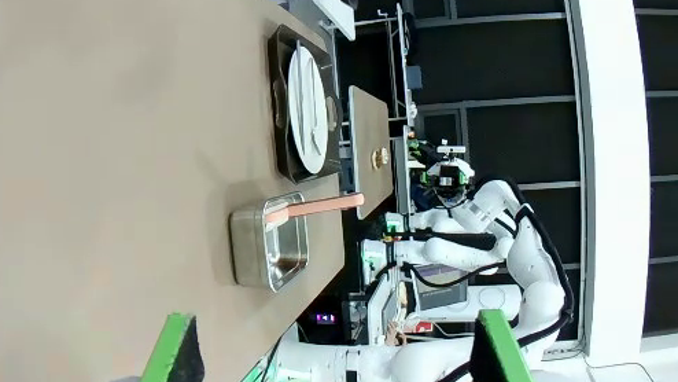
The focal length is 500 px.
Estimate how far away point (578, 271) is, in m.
4.251
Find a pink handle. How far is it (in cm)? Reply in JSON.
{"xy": [302, 208], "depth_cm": 70.6}
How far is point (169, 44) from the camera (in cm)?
52.9
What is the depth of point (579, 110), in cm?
396.1
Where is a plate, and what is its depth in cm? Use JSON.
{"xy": [306, 98], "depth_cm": 98.4}
